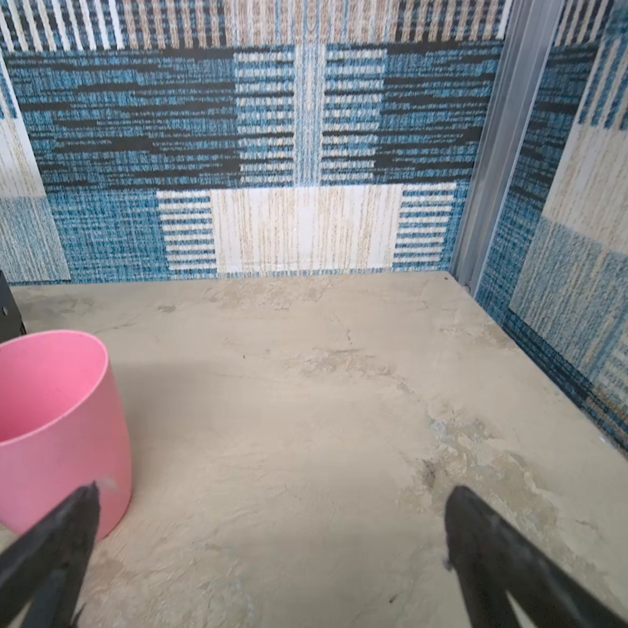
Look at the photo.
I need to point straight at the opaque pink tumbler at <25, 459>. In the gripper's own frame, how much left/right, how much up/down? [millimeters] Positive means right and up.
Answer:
(-113, -40)
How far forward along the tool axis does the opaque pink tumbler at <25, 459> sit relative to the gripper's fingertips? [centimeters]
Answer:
5.2
